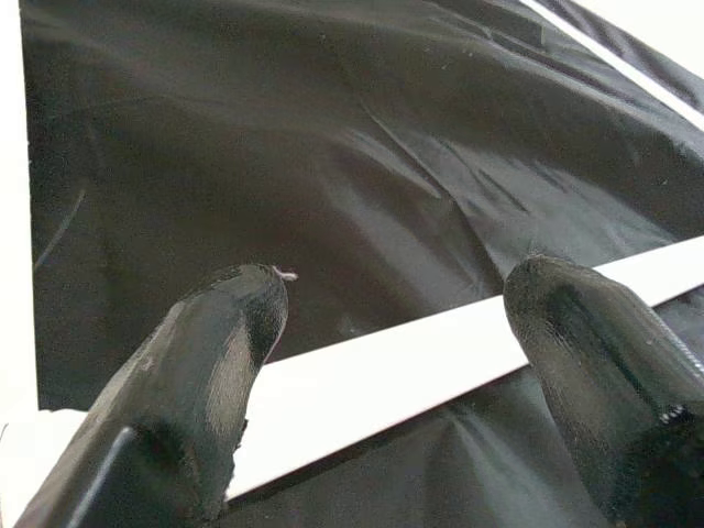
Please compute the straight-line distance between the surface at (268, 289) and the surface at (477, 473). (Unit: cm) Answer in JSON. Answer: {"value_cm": 17.1}
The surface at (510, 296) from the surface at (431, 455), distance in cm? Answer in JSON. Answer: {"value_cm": 13.5}
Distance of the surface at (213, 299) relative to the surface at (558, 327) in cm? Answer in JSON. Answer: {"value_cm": 5.9}
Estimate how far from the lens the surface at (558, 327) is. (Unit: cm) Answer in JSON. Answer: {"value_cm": 7.9}
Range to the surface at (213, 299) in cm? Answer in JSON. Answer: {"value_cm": 7.2}
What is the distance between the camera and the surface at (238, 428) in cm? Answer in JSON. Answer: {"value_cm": 7.5}
